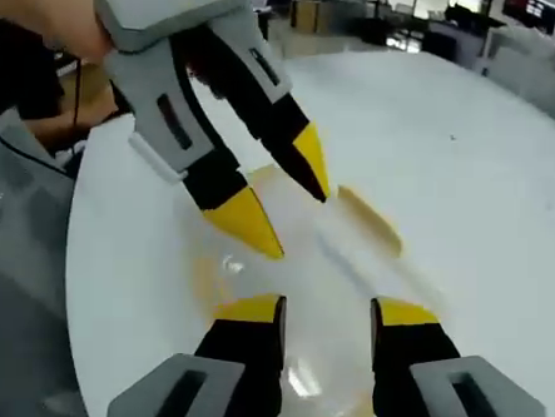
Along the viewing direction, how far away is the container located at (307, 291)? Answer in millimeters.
212 millimeters
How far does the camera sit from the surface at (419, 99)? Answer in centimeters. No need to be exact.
47 centimeters
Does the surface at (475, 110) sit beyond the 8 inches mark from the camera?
Yes
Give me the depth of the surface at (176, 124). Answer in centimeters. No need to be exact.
11 centimeters
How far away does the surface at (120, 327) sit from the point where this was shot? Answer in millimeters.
189 millimeters
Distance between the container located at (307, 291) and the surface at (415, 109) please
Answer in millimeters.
413 millimeters
